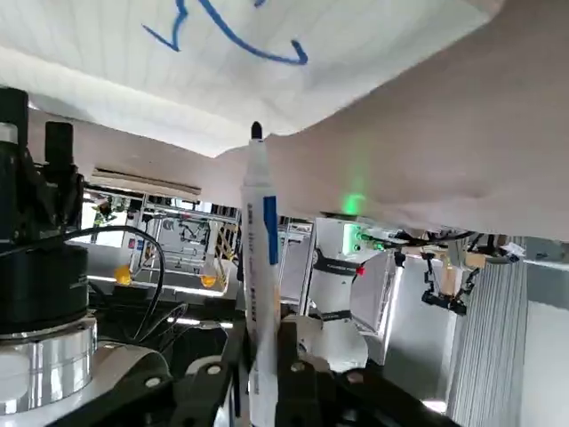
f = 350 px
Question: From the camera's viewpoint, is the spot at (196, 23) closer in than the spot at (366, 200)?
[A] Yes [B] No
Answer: A

